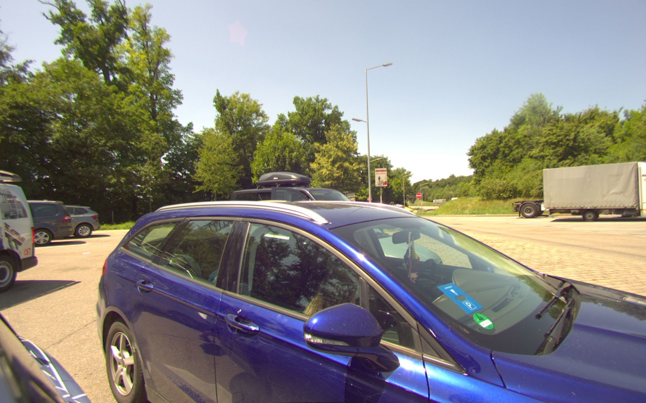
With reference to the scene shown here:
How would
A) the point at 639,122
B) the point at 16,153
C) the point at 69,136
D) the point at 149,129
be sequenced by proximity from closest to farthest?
the point at 16,153 → the point at 69,136 → the point at 149,129 → the point at 639,122

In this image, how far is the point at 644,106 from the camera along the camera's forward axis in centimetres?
3515

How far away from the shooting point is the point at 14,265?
6.15m

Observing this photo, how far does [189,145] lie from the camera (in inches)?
1554

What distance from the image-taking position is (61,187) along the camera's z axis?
79.1 ft

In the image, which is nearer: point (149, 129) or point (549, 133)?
point (149, 129)

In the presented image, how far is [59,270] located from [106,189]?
2464cm

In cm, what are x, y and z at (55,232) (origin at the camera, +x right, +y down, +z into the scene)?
(-1013, 122, 1294)

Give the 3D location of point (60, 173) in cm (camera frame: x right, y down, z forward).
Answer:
(-2017, -205, 2630)

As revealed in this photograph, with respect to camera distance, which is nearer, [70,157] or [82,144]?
[70,157]

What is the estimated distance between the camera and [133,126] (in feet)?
103

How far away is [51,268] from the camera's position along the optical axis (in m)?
8.15

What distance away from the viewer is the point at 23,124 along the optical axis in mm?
22468

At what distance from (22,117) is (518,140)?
54.6 m

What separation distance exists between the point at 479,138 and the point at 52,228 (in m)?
53.0

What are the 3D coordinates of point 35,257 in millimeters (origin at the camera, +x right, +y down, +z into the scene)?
(-5553, 1097, 6605)

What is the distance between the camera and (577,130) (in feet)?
111

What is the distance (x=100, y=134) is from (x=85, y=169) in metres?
3.20

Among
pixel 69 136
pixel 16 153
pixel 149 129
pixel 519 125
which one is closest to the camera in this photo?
pixel 16 153

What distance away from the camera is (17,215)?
624 cm

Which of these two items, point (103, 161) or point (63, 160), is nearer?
point (63, 160)

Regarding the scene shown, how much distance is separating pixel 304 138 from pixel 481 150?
36.9 meters

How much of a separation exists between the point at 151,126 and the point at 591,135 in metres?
45.5
